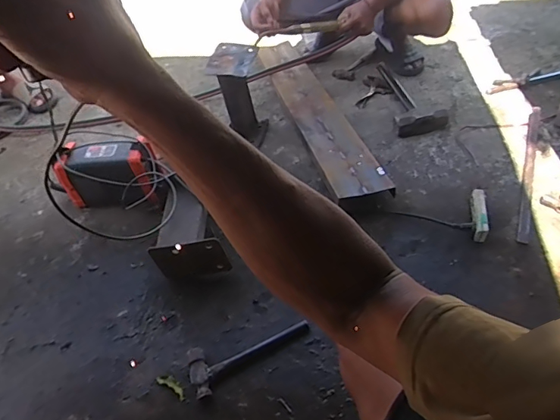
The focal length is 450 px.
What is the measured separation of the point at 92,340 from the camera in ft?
3.37

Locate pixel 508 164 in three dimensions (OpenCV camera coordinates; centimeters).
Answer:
(57.7, -11.6, 110.0)

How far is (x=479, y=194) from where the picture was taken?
1014 millimetres

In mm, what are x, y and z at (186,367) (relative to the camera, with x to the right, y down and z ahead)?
(-192, 326, 951)

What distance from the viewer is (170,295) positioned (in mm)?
1061

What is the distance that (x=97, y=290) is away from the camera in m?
1.11

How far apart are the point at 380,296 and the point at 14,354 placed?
1011 mm

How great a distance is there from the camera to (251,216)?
1.033 ft

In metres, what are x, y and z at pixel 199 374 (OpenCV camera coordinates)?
(-0.158, 0.326, 0.909)

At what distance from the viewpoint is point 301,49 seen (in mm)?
1795

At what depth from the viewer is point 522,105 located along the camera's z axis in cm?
124.3

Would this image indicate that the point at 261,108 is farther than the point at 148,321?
Yes

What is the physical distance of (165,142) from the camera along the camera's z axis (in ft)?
0.93

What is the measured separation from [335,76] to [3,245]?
1153 mm

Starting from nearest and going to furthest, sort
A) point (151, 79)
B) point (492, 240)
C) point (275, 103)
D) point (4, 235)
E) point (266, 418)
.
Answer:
point (151, 79) < point (266, 418) < point (492, 240) < point (4, 235) < point (275, 103)

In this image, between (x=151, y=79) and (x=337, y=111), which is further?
(x=337, y=111)

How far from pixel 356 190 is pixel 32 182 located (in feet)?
3.19

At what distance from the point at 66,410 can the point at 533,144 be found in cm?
123.4

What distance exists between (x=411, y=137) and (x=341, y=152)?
0.23 m

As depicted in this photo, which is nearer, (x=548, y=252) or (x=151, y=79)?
(x=151, y=79)

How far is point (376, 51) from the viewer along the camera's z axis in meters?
1.67

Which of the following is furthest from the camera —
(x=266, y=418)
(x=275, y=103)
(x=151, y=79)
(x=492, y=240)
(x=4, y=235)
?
(x=275, y=103)

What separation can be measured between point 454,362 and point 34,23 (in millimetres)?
296
